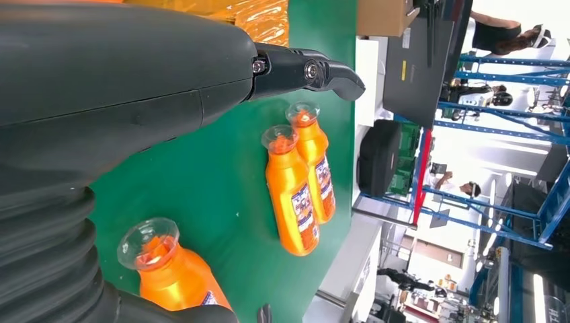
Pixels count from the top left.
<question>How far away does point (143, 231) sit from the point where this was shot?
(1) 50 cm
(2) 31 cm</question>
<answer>(2) 31 cm</answer>
